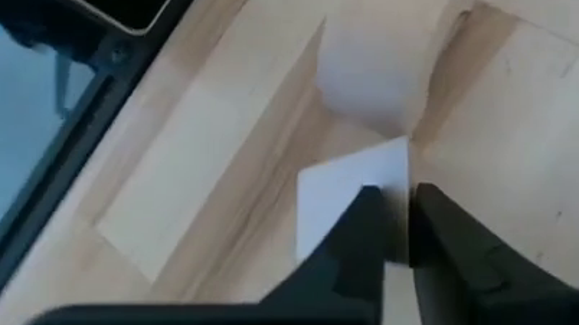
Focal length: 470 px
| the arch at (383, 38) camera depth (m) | 0.12 |
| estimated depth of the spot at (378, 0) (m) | 0.12 |
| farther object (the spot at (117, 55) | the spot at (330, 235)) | spot at (117, 55) |
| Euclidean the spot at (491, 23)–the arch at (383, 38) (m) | 0.04 |
